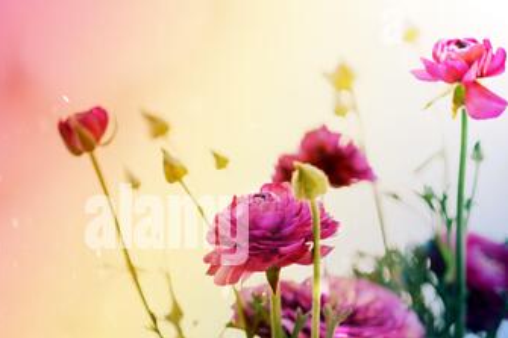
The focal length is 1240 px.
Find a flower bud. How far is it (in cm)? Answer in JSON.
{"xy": [84, 131], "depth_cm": 57.9}
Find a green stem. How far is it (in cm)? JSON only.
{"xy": [461, 252], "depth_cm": 57.3}
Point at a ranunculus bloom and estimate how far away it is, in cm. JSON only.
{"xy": [354, 334], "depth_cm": 55.9}
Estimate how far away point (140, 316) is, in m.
0.575
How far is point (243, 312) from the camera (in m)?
0.571
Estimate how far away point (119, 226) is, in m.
0.576
